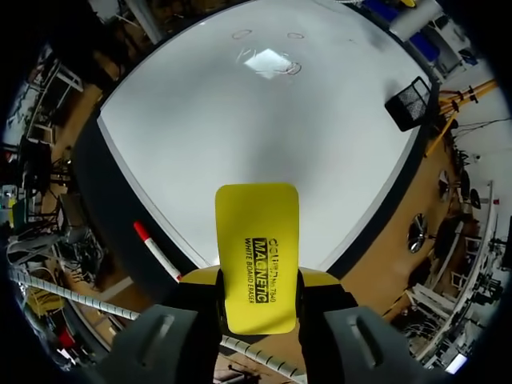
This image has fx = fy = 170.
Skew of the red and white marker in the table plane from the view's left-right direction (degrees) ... 48 degrees
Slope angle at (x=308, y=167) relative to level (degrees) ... 0 degrees
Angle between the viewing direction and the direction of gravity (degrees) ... 2 degrees
